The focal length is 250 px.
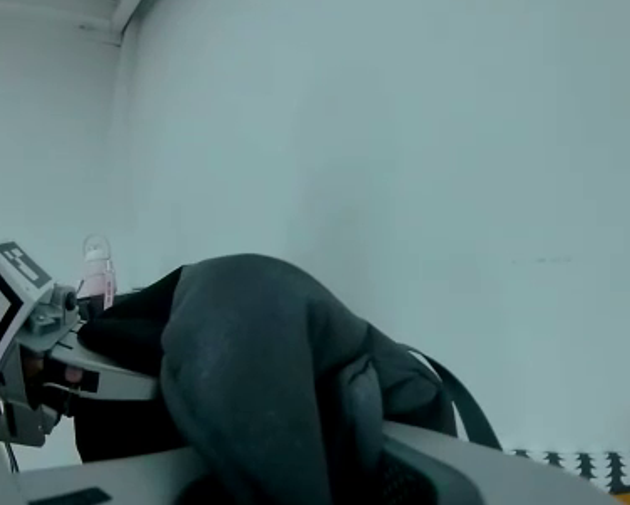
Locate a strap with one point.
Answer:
(468, 413)

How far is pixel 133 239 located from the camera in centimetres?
113.3

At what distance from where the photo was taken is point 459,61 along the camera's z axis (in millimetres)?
346

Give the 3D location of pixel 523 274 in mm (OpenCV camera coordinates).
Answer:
(321, 26, 318)

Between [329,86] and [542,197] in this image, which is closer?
[542,197]

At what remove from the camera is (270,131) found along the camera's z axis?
1.943ft

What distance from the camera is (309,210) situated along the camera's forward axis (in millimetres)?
544

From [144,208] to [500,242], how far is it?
124.7cm

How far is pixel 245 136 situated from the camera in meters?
0.643

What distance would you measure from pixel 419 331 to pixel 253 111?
0.646m

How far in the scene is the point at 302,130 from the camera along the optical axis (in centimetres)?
54.1

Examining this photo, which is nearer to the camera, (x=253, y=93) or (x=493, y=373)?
(x=493, y=373)

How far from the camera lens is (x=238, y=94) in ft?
2.143

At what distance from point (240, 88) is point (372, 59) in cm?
38.8

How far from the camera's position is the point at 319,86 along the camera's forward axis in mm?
508

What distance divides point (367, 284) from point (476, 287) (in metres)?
0.200

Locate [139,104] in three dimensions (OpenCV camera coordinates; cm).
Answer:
(-83.9, -71.7, 103.9)

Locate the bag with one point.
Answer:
(268, 388)

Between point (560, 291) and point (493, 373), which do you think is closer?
point (560, 291)
